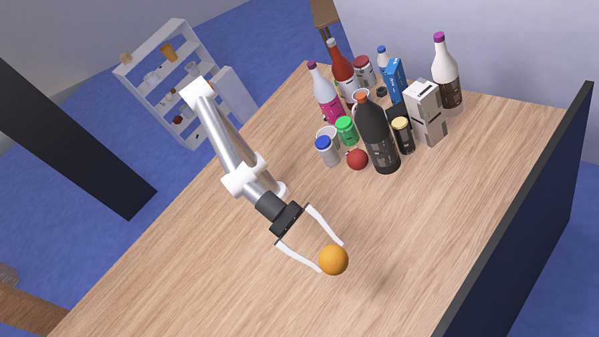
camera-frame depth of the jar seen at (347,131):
1.325 m
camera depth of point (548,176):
1.006 m
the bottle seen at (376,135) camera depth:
1.111 m
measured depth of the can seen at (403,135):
1.187 m
